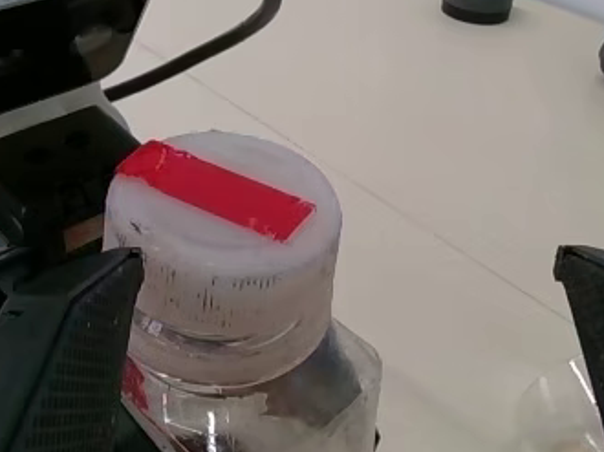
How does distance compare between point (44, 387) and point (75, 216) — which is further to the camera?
point (75, 216)

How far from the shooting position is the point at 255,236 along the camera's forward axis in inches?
4.71

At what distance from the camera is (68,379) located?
0.238ft

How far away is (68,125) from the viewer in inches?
6.94

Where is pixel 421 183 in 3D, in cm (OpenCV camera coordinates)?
(7.2, -2.5, 43.3)

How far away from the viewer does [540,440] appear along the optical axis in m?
0.289

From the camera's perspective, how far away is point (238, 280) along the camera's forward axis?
0.378 feet

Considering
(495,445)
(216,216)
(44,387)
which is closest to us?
(44,387)

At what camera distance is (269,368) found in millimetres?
132

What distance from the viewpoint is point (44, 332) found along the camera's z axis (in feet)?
0.236

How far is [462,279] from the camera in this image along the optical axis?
0.366 meters

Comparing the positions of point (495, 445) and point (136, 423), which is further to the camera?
point (495, 445)

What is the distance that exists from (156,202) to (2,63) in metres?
0.041

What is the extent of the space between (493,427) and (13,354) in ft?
0.842

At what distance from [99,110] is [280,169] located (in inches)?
2.75

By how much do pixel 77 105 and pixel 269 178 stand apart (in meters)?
0.072

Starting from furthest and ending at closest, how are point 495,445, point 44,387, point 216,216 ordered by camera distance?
point 495,445 → point 216,216 → point 44,387

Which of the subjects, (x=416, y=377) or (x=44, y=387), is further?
(x=416, y=377)

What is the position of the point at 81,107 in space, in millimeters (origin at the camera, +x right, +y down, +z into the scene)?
(-55, -30, 179)

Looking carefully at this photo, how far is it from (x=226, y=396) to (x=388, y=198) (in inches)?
11.70

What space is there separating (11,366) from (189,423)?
0.071m

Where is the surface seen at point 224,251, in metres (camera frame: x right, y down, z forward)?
(-0.012, 0.004, 0.117)

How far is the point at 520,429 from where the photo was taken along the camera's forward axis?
29.3 centimetres
